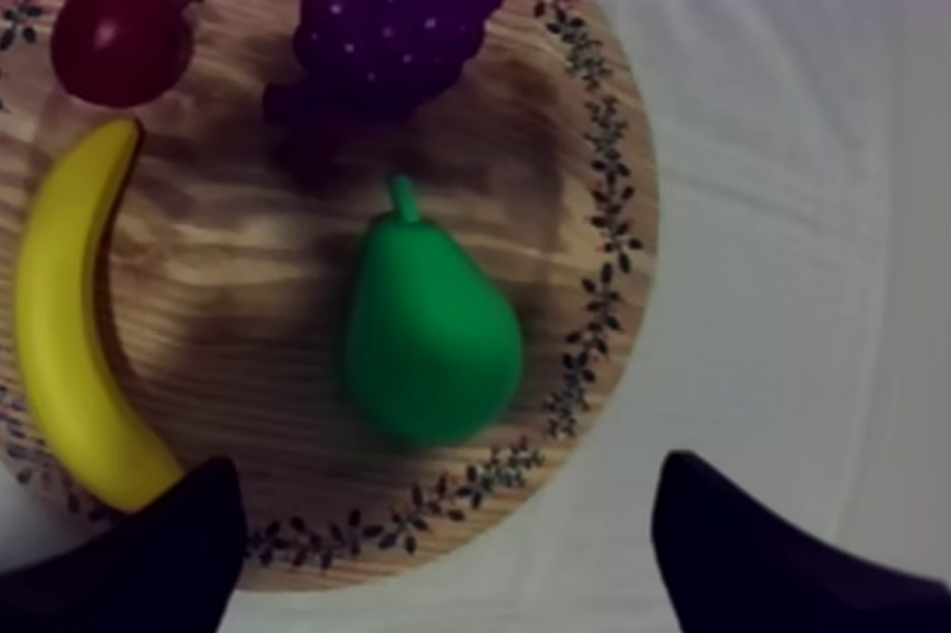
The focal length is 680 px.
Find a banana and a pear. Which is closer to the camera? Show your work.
Banana: at (75, 330), depth ~ 18.8 cm
Pear: at (431, 347), depth ~ 21.0 cm
Depths: 18.8 < 21.0
Closer: banana
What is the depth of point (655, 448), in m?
0.308
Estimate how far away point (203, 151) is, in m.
0.228
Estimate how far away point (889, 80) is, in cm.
33.6
